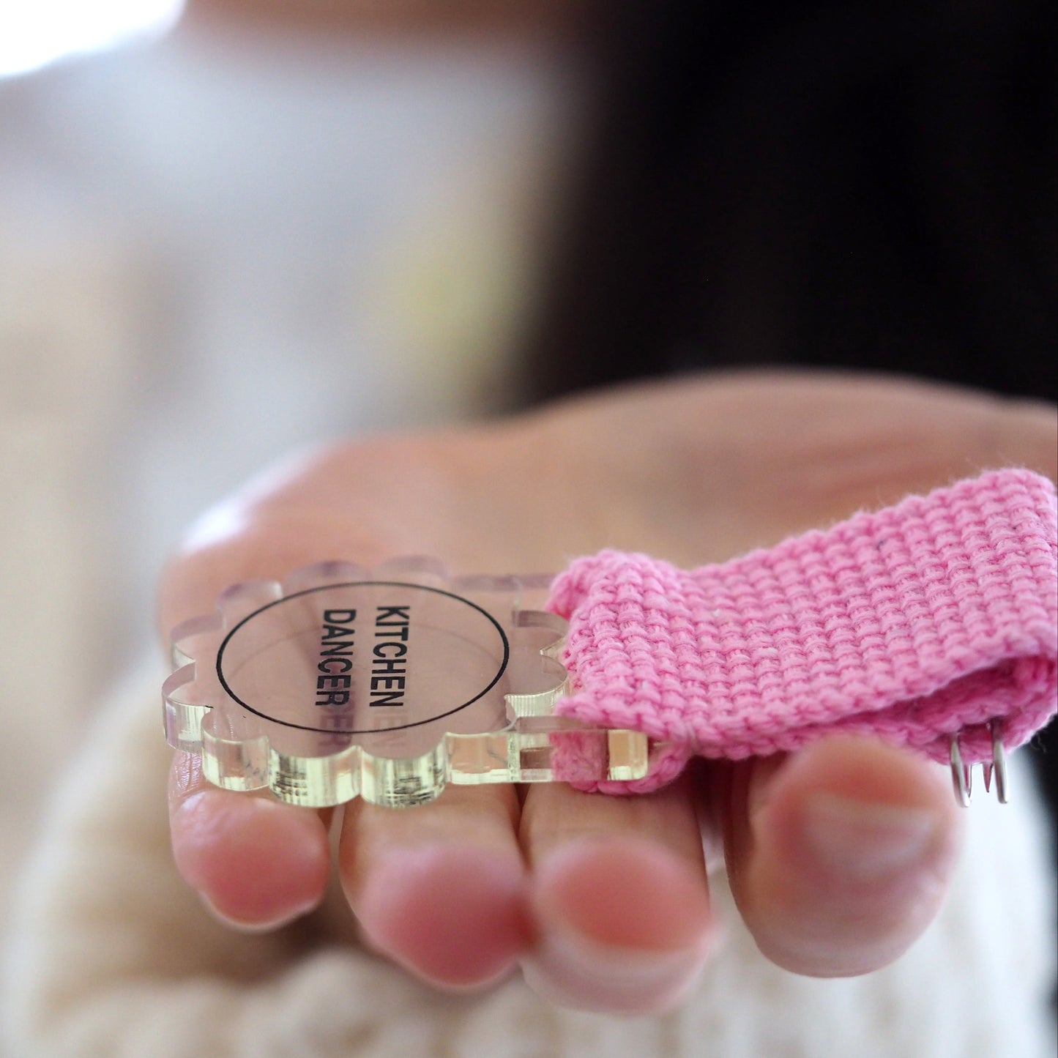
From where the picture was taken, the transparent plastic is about 165 mm away.
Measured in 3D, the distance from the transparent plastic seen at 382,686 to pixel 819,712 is 39 mm.
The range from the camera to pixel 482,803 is 158 mm.
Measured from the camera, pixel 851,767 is 141 mm away.
